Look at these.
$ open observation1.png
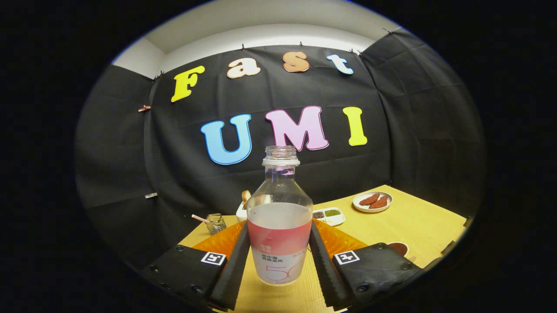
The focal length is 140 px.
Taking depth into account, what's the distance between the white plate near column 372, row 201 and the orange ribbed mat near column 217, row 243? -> 69.4 cm
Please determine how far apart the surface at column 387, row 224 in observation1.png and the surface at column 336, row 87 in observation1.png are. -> 99.2 cm
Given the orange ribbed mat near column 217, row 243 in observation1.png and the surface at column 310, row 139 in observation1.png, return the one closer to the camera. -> the orange ribbed mat near column 217, row 243 in observation1.png
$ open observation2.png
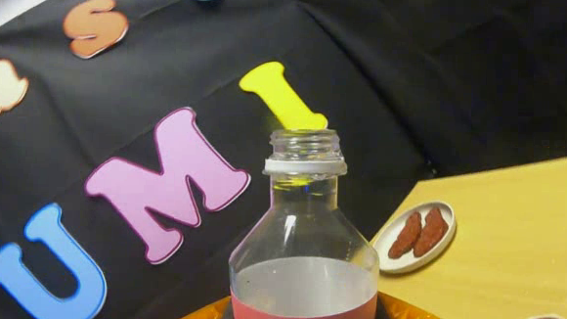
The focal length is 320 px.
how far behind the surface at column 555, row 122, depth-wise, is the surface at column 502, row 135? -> 17.8 cm
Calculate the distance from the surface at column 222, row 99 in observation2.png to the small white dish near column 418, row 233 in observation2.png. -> 63.6 cm
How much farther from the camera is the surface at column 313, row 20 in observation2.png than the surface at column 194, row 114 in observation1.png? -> 43.2 cm
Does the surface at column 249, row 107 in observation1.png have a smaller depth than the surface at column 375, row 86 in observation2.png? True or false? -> true
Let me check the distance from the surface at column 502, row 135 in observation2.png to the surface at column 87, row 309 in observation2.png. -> 133.2 cm
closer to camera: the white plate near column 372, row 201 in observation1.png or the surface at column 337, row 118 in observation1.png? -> the white plate near column 372, row 201 in observation1.png
